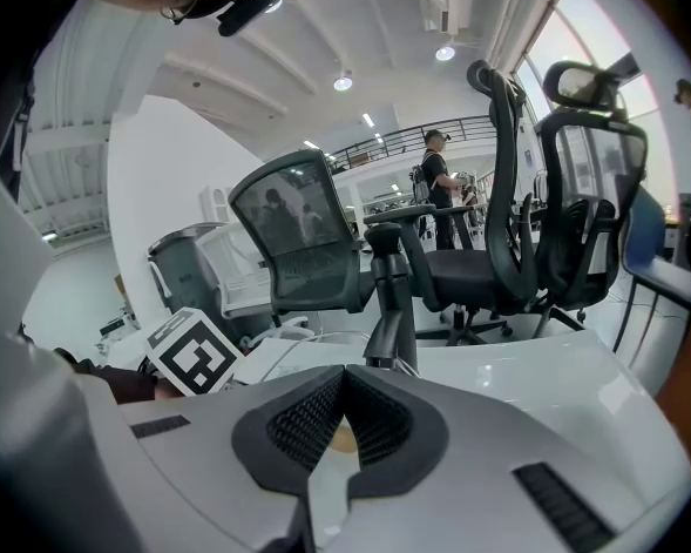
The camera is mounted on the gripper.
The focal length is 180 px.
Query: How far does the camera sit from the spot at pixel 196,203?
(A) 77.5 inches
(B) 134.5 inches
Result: (A)
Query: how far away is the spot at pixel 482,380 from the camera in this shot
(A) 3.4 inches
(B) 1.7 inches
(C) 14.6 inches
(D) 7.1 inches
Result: (D)
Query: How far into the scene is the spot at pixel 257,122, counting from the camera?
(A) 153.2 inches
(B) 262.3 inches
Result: (A)
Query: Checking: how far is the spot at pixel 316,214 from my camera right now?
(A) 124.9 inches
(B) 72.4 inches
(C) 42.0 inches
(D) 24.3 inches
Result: (D)
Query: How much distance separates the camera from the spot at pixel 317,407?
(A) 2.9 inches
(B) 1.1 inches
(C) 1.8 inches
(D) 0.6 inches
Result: (A)
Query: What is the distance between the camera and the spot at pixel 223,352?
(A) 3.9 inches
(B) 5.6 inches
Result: (B)
